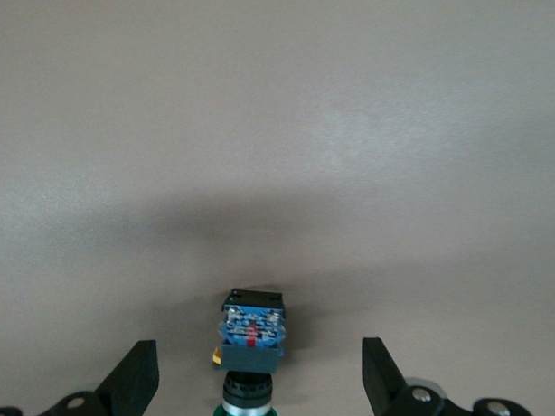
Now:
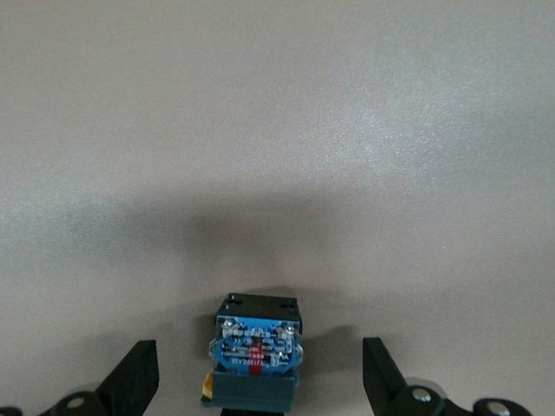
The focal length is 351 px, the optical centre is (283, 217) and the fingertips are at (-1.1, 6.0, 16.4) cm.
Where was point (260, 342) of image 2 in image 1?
[254, 323]
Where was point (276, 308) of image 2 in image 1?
[266, 300]
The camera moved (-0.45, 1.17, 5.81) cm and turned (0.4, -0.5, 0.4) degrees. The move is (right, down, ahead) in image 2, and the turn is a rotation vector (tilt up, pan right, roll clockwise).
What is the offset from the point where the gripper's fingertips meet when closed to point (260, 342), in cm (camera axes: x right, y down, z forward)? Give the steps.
Match in image 1: (254, 323)
Lens distortion: small
With the camera's turn undone = (254, 323) rotated by (-0.4, 0.5, -0.4) degrees = (258, 326)
Disparity in y = 326 - 342 = -16 px
Pixels from centre = 326 - 217 = 109 px
Depth = (focal length * move down - pixels from centre * move ahead) / disparity = (351 * 1.17 - 109 * 5.81) / (-16) = (410.67 - 633.29) / (-16) = -222.62 / (-16) = 13.9 cm
Right of the camera = (x - centre x) * depth / focal length = (260 - 283) * 13.9 / 351 = -0.9 cm
Down from the camera = (y - centre y) * depth / focal length = (342 - 217) * 13.9 / 351 = 5.0 cm
Offset = (right, down, depth) - fingertips = (-0.9, 5.0, 13.9) - (-1.1, 6.0, 16.4) = (0.2, -1.0, -2.5) cm
If I closed now, would that point be between the fingertips? maybe
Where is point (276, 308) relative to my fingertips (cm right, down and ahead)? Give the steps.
Match in image 1: (266, 300)
Lens distortion: small
With the camera's turn undone = (266, 300) rotated by (-0.4, 0.5, -0.4) degrees = (270, 303)
Disparity in x = 270 - 276 = -6 px, too small to triangulate
Estimated depth ≈ 14.8 cm
Right of the camera = (x - centre x) * depth / focal length = (276 - 283) * 14.8 / 351 = -0.3 cm
Down from the camera = (y - centre y) * depth / focal length = (308 - 217) * 14.8 / 351 = 3.8 cm
Offset = (right, down, depth) - fingertips = (-0.3, 3.8, 14.8) - (-1.1, 6.0, 16.4) = (0.8, -2.2, -1.6) cm
If I closed now, would that point be between the fingertips? no
